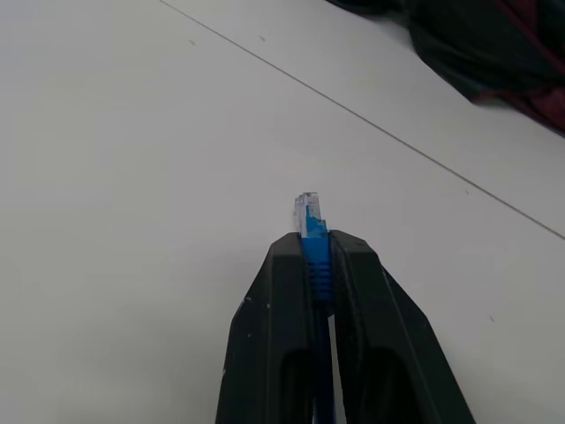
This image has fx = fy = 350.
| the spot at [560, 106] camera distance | 0.228 meters |
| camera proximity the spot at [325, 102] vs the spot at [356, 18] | The spot at [325, 102] |
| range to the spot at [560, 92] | 0.223 meters |
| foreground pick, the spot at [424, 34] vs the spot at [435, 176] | The spot at [435, 176] |
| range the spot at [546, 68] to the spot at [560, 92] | 0.024 meters |
